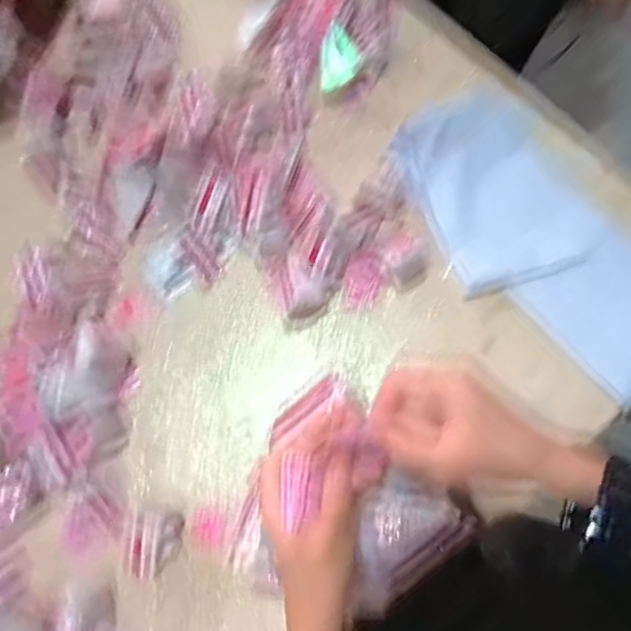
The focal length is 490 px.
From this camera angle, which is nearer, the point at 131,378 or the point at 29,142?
the point at 131,378

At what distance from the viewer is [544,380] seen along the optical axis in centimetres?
72.4

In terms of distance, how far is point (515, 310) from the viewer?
0.711m

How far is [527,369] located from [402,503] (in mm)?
416

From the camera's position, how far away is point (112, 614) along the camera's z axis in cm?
59.4

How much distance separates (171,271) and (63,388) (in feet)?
0.736

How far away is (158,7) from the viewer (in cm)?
89.9

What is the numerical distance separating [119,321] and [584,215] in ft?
2.463

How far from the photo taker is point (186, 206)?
0.765 meters

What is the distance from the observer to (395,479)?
1.385 feet

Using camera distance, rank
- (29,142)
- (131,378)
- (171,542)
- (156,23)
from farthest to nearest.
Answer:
(156,23), (29,142), (131,378), (171,542)

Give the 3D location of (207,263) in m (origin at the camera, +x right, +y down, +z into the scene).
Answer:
(-0.163, -0.079, 0.735)

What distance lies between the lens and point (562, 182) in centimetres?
80.7

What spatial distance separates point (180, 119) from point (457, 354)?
55.1 centimetres

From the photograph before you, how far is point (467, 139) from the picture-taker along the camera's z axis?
2.647ft

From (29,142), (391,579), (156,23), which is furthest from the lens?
(156,23)

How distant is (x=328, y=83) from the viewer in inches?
32.18

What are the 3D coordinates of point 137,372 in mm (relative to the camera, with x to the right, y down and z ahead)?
(-256, 81, 697)

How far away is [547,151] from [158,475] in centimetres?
79.3

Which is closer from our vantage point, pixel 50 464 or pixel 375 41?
pixel 50 464

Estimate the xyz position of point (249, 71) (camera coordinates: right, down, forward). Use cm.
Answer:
(-11.3, -41.6, 82.8)

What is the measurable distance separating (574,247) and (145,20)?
0.847m

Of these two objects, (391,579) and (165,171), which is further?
(165,171)
